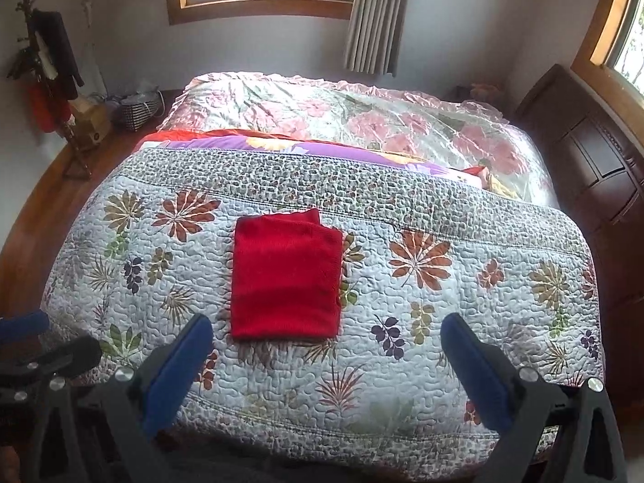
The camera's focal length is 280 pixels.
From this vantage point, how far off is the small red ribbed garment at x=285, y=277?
53.6 cm
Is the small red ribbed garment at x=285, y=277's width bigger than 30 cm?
No
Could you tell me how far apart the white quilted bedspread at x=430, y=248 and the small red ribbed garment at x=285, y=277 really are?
32.6 cm
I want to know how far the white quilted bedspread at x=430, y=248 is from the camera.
60.5 cm
